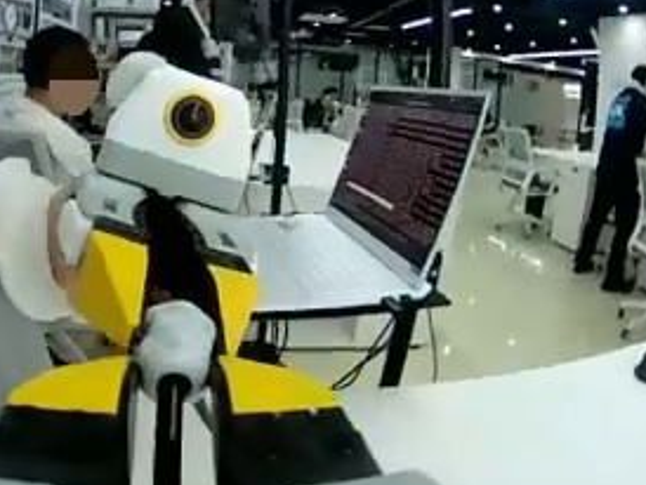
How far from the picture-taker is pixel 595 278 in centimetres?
343.6

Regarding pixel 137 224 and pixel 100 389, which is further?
pixel 137 224

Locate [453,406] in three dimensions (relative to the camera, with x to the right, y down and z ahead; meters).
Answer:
(0.185, 0.222, 0.633)

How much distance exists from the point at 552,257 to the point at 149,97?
4.238 m

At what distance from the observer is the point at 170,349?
4.91 inches

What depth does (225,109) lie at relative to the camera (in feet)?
0.788

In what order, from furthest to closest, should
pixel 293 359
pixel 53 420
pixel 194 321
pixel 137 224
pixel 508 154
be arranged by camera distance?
1. pixel 508 154
2. pixel 293 359
3. pixel 137 224
4. pixel 194 321
5. pixel 53 420

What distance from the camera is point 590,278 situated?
3.442m

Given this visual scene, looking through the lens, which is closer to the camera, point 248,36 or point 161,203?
point 161,203

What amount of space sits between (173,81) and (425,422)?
52.4 centimetres

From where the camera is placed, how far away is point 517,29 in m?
5.567

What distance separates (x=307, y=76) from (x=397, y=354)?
4.424 meters

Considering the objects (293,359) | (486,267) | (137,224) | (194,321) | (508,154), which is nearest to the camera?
(194,321)

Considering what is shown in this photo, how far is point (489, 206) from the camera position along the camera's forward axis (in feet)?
16.418

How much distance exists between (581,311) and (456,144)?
281.6 centimetres

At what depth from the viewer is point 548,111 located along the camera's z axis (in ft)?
19.086

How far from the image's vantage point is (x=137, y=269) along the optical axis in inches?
6.09

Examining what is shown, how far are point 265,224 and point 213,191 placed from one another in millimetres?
572

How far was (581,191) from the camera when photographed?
3.843 metres

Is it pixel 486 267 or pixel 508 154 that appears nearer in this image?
pixel 486 267

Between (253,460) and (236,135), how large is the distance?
0.640 ft

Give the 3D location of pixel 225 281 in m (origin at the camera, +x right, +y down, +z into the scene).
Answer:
(-0.034, 0.014, 0.175)

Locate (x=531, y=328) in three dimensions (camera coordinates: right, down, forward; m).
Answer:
(1.220, 0.530, 2.678)
